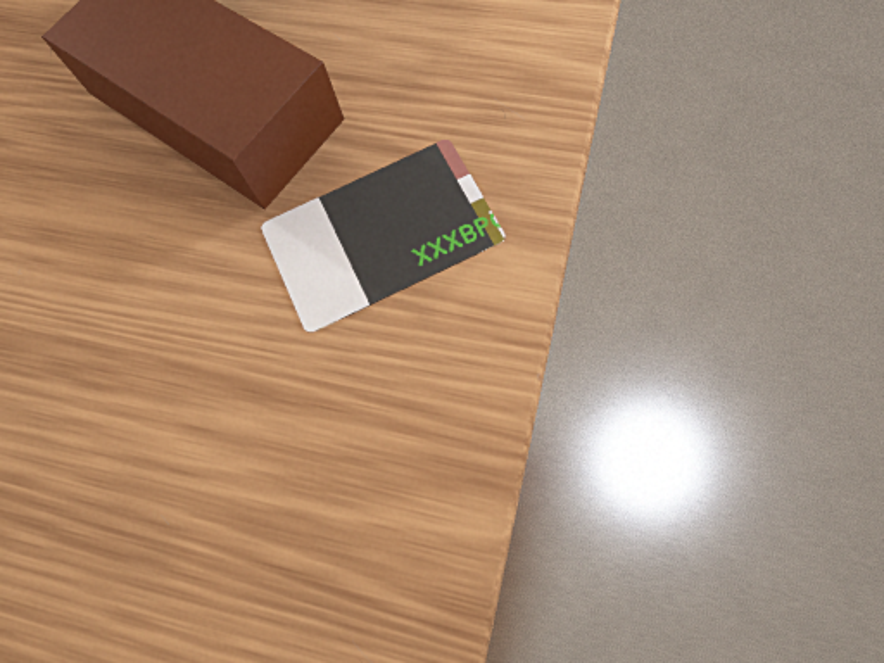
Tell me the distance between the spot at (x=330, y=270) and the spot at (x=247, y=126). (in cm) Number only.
6

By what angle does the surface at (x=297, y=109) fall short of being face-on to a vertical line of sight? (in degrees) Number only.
90

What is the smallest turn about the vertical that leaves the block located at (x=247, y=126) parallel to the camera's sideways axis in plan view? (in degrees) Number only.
37

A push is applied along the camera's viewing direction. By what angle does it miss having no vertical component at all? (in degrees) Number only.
69

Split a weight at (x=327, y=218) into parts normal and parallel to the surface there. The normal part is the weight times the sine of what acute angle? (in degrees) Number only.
90

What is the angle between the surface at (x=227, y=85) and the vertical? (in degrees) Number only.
90

